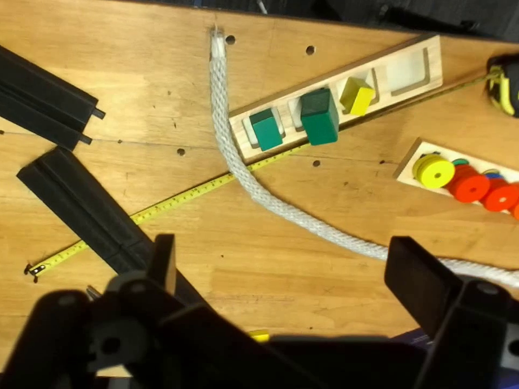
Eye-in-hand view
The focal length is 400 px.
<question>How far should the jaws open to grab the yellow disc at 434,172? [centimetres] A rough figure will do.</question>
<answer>5</answer>
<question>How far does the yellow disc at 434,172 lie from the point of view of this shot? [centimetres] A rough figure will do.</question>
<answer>45</answer>
